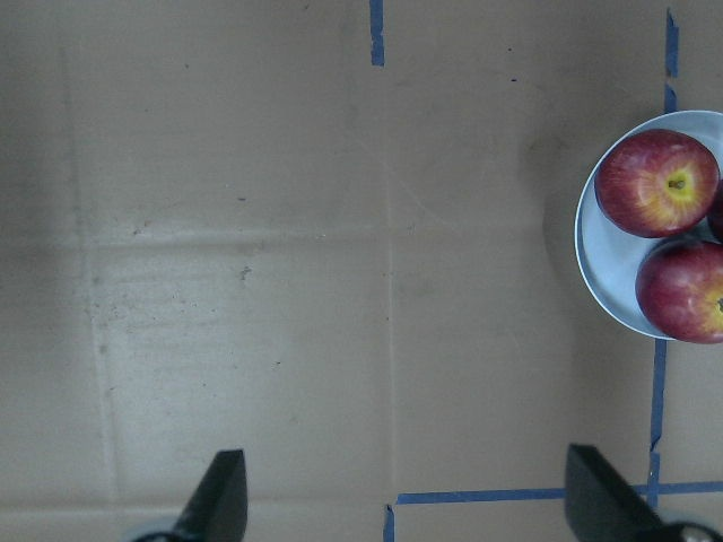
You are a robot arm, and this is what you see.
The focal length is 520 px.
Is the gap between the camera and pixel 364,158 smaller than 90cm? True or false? True
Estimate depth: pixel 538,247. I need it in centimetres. Maybe 44cm.
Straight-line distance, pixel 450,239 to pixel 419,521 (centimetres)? Approximately 25cm.
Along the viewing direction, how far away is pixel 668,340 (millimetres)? Roughly 447mm.
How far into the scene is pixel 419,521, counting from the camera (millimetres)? Around 469mm.
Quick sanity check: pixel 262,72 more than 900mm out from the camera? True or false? False
